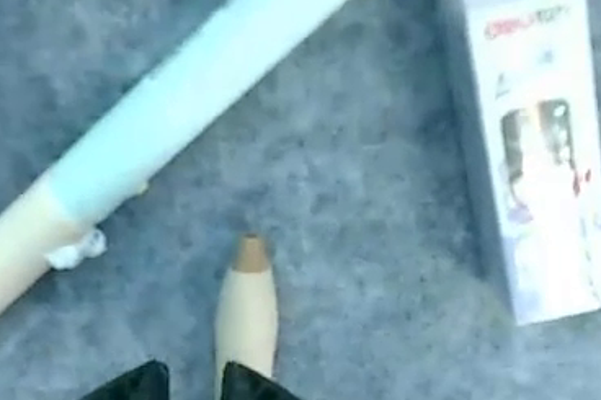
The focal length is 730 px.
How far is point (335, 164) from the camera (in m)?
0.125
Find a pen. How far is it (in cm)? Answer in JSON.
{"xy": [126, 149], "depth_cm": 11.5}
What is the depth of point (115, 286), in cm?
13.4
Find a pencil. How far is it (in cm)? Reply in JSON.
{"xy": [250, 304], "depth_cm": 13.0}
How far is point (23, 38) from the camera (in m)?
0.117
